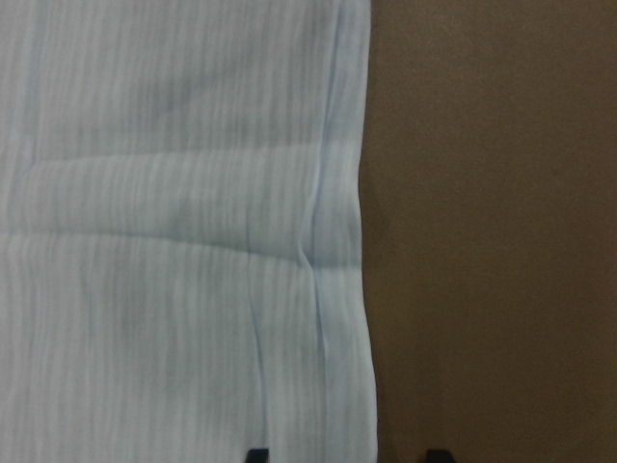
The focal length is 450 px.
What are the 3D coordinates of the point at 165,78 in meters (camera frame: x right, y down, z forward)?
(-0.054, -0.056, 0.166)

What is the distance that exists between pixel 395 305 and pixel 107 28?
0.149 meters

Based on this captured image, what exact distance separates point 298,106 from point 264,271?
0.199 ft

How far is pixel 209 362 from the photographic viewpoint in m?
0.157

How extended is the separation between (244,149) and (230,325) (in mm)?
63

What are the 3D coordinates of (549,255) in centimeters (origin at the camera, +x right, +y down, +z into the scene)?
(8.2, 0.9, 15.3)

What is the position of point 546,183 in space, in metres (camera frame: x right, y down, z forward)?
(0.082, -0.016, 0.155)

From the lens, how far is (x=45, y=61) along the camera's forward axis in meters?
0.170

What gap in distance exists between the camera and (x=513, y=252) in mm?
154

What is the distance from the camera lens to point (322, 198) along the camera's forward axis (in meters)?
0.158

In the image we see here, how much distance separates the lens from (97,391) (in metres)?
0.159

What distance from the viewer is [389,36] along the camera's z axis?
16.2 cm

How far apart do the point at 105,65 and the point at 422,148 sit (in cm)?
12.2

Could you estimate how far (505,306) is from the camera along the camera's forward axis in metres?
0.153

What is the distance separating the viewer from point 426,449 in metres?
0.151

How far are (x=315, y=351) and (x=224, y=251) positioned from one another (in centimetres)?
4.8

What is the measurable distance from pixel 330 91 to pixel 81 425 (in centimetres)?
14.9

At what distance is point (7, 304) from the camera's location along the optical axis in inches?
6.41
